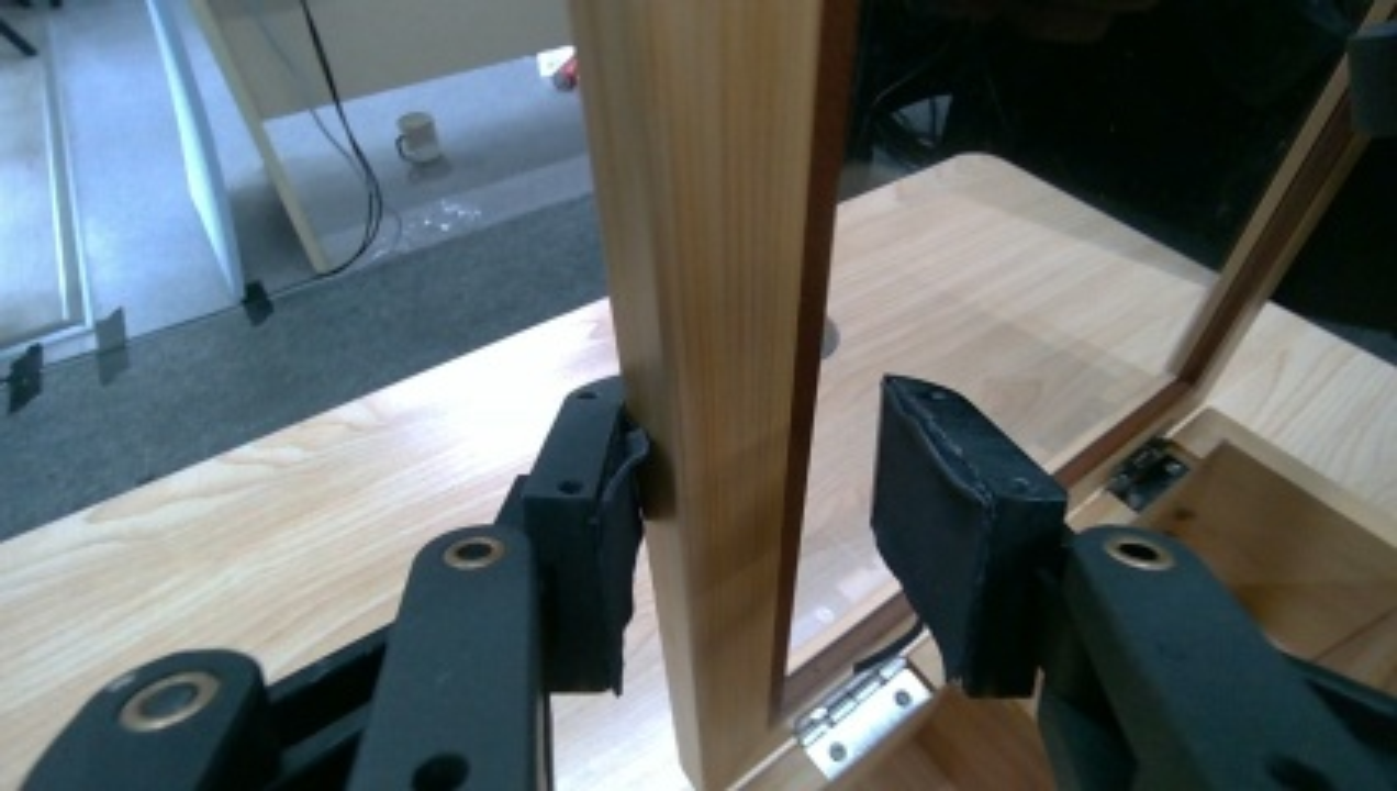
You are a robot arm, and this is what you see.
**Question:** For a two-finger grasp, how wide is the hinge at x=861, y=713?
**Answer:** 1.6 cm

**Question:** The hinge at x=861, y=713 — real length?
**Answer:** 3.6 cm

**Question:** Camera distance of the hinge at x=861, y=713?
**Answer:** 18.9 cm

